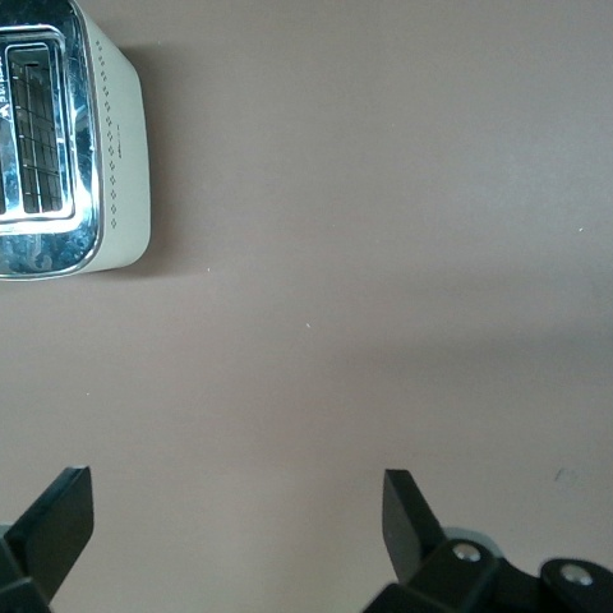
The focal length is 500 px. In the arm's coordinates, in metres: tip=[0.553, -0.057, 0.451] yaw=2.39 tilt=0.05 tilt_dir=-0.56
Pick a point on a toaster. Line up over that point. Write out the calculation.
Toaster: at (32, 115)
Going straight down, the gripper lands at: (279, 326)
Gap right in the image: about -0.220 m
Gap up in the image: about 0.218 m
Image right, in the arm's axes = (cos(yaw), sin(yaw)) = (cos(2.39), sin(2.39)) = (-0.731, 0.683)
Image up, in the arm's axes = (-sin(yaw), cos(yaw)) = (-0.683, -0.731)
Move = gap right * image right + gap up * image up = -0.220 * (-0.731, 0.683) + 0.218 * (-0.683, -0.731) = (0.012, -0.310) m
Target = tip + move = (0.553, -0.057) + (0.012, -0.310) = (0.565, -0.367) m
Distance to move = sqrt(0.012^2 + (-0.310)^2) = 0.310 m
Already lined up (within 0.02 m)? 0.310 >= 0.02, so no
